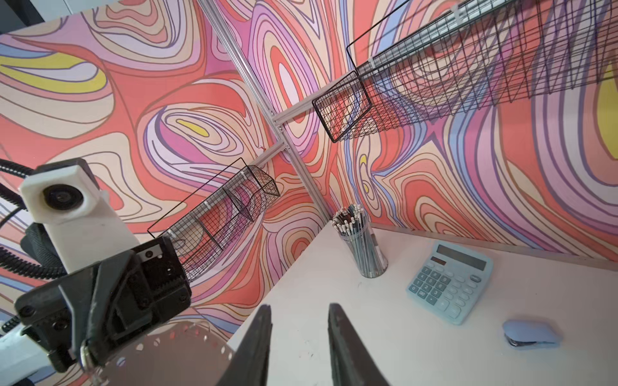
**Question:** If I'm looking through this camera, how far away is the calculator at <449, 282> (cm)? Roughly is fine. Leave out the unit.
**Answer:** 46

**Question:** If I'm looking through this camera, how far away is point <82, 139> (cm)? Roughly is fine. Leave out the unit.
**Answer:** 57

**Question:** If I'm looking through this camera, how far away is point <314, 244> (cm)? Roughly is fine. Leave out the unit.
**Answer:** 87

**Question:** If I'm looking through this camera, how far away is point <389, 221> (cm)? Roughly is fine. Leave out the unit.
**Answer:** 74

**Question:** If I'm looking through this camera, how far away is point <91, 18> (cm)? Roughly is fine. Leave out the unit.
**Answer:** 58

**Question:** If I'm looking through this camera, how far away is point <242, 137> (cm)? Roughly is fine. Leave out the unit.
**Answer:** 79

